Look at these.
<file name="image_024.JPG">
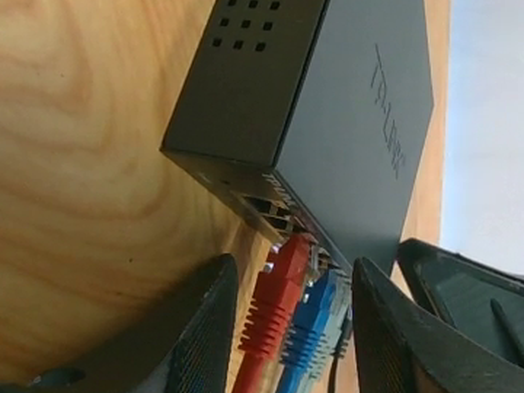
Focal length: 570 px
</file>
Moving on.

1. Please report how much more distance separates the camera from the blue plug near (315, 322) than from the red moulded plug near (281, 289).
approximately 3.8 centimetres
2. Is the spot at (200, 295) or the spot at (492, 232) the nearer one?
the spot at (200, 295)
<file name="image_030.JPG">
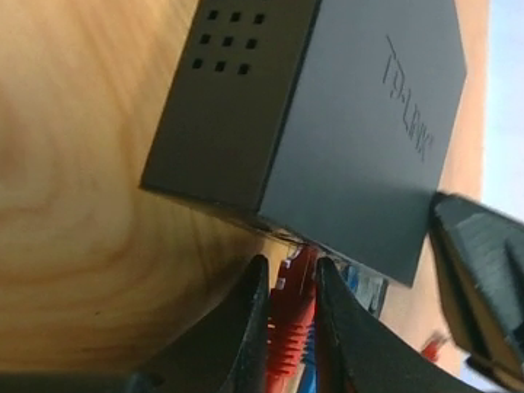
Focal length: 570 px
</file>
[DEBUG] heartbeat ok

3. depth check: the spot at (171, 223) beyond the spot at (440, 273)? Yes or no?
no
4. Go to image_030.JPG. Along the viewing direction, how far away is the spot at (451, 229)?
approximately 22.4 centimetres
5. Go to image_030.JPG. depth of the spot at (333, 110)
approximately 11.5 centimetres
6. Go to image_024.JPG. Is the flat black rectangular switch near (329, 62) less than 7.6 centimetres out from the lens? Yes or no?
no
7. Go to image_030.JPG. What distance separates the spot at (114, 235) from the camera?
approximately 10.3 centimetres
